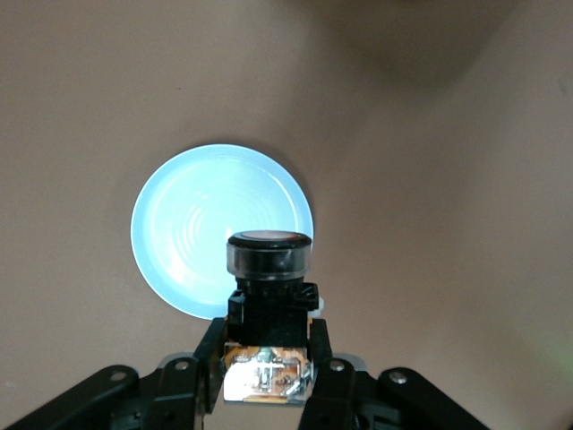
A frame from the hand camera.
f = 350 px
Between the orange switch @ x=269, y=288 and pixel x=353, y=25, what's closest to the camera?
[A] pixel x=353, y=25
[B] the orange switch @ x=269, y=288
[B] the orange switch @ x=269, y=288
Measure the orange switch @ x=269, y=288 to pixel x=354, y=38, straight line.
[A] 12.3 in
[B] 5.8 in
[A] 12.3 in
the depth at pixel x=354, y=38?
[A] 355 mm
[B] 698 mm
[A] 355 mm
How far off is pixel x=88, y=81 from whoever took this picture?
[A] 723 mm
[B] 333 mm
[B] 333 mm
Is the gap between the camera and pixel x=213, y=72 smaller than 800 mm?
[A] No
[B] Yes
[B] Yes
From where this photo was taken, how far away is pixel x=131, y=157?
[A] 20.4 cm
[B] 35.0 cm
[B] 35.0 cm
